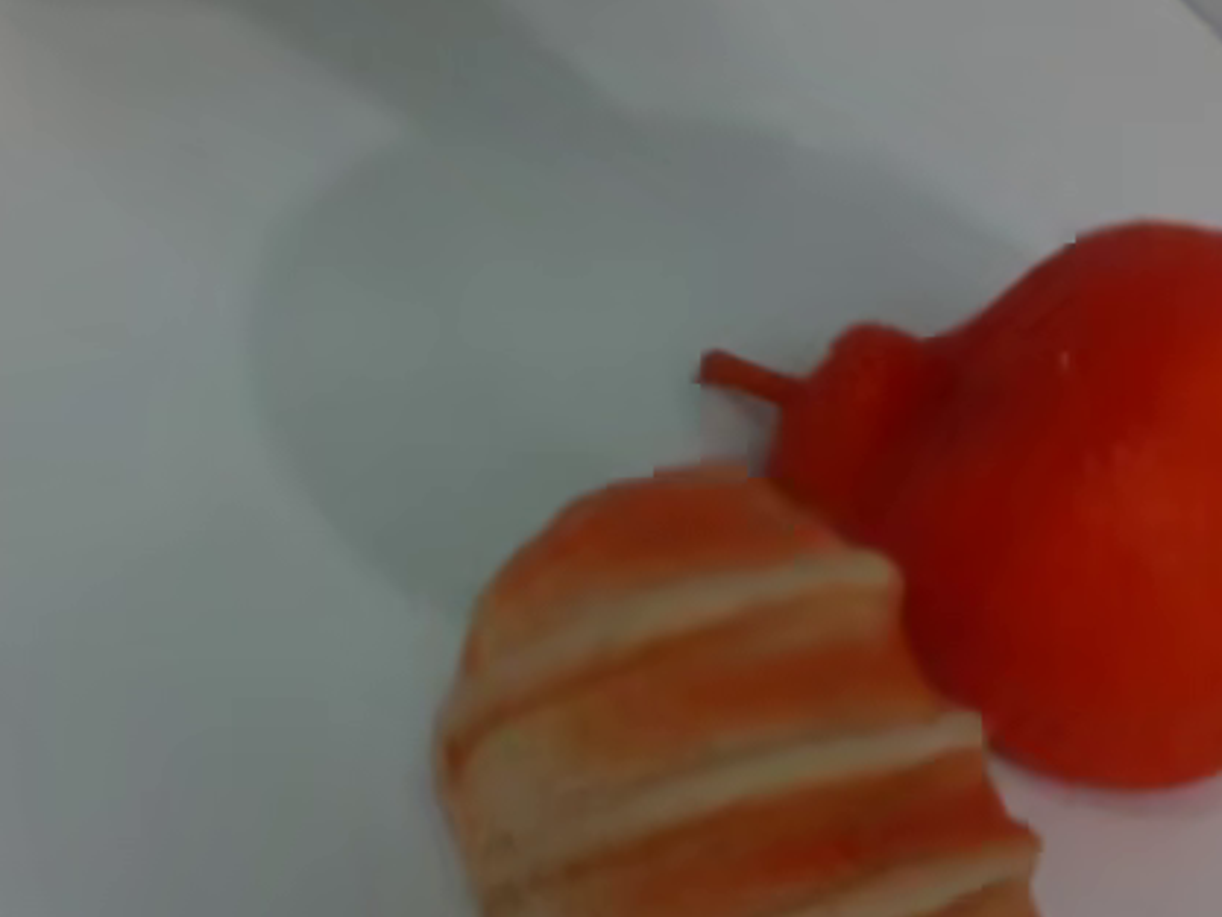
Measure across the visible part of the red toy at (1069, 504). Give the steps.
Real size ≈ 6.9 cm
Edge pixels: (1003, 294), (1159, 788)
Apparent size = sqrt((1159 - 1003)^2 + (788 - 294)^2) = 518 px
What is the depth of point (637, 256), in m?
0.297
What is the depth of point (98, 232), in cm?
26.8
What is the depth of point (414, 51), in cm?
31.9
